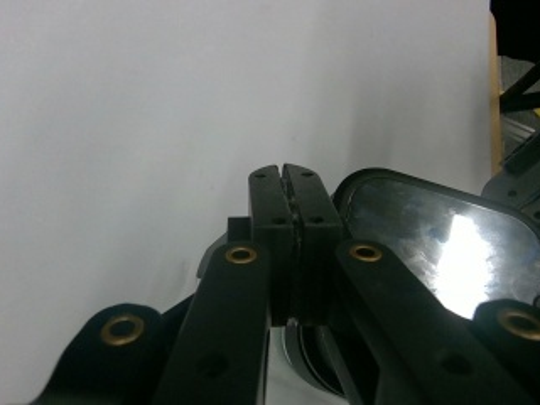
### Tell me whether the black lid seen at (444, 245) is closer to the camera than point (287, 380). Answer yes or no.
Yes

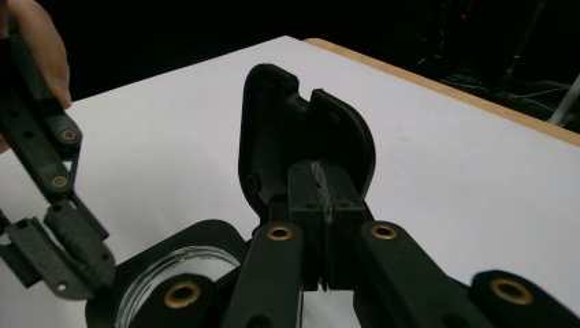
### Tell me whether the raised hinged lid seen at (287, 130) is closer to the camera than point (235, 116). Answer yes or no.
Yes

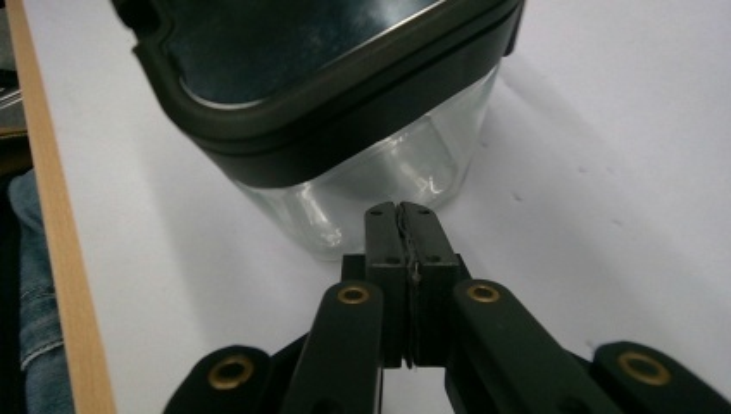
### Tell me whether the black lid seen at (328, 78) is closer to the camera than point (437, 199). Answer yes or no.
Yes

